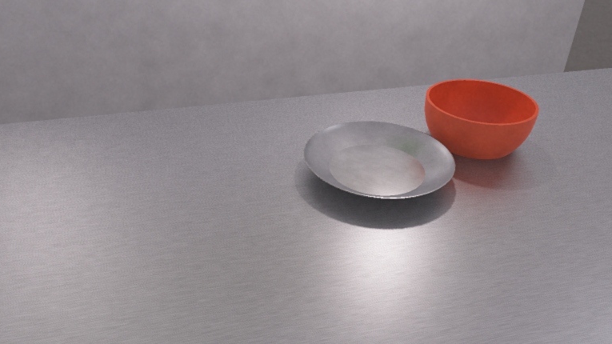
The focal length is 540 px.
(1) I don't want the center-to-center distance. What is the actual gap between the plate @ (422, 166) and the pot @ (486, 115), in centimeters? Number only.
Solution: 1.2
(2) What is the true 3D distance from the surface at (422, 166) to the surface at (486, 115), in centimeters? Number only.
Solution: 20.4
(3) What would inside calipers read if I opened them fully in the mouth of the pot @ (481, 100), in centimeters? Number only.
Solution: 15.9
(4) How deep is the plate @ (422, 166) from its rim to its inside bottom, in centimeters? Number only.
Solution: 2.3
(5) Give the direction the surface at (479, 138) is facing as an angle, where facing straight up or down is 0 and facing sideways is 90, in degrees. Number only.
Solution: 82
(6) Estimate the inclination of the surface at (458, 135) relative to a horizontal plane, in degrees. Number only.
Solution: 80
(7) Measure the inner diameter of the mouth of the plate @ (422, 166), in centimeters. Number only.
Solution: 21.4
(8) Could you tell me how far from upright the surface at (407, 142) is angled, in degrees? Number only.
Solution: 62
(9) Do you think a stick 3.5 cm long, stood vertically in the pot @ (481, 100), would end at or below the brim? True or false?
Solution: true
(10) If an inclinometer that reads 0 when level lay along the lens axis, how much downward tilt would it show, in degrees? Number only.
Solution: 33
